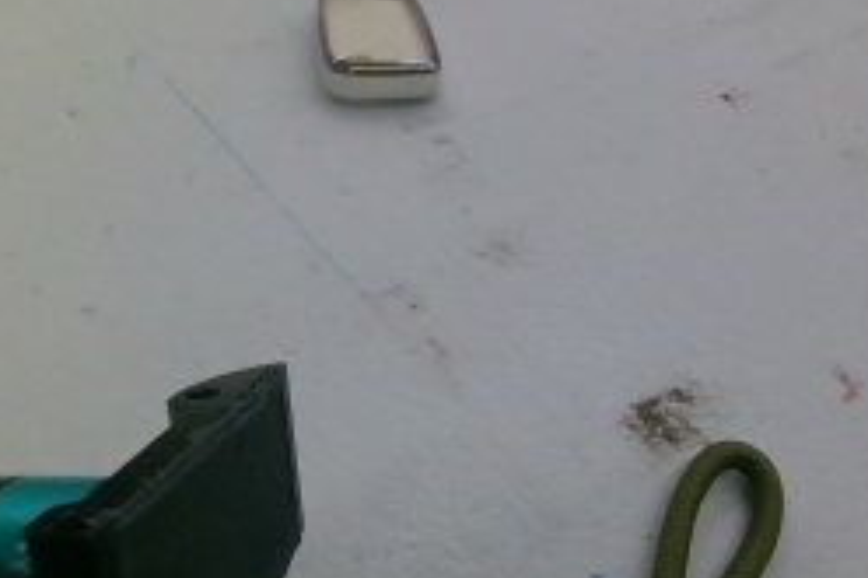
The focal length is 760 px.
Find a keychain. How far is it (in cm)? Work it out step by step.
Position in the image: (379, 54)
Edge pixels: (320, 22), (425, 22)
Size in the image = 425 - 320 = 105 px
Physical size ≈ 3.7 cm
Depth = focal length * physical size / size in the image = 760 * 3.7 / 105 = 26.8 cm
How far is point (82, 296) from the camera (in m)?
0.200
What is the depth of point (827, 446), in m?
0.199
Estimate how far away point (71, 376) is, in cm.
18.5
